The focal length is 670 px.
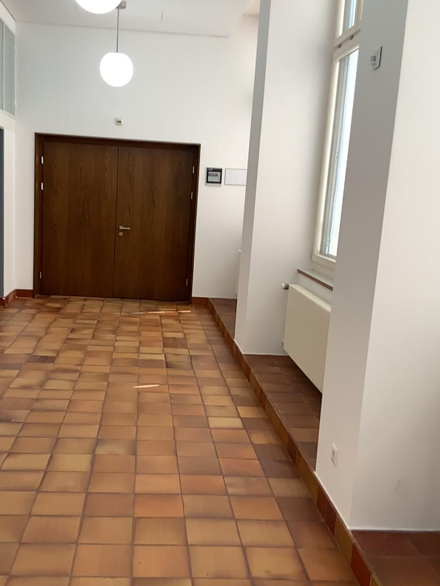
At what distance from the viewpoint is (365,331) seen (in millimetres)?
2959

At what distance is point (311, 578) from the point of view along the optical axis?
2804 mm

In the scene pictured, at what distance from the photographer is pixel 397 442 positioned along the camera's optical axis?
9.97ft

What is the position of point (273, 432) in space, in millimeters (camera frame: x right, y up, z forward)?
(356, -928, 4442)

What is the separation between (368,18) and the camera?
116 inches

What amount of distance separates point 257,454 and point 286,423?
54 cm

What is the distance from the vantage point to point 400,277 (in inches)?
115

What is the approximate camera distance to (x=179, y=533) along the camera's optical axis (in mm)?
3073

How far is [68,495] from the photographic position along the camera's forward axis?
3.36 metres

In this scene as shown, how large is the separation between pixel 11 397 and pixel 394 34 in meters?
3.46

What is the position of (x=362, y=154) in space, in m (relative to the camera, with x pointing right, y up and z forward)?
(0.64, 0.63, 3.09)

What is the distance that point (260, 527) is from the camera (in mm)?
3200

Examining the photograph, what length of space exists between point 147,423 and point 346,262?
1.92 meters

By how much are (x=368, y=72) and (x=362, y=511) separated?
198 centimetres

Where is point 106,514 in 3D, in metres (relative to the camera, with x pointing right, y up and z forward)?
(-0.55, -1.08, 3.19)

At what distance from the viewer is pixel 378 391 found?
2985 millimetres
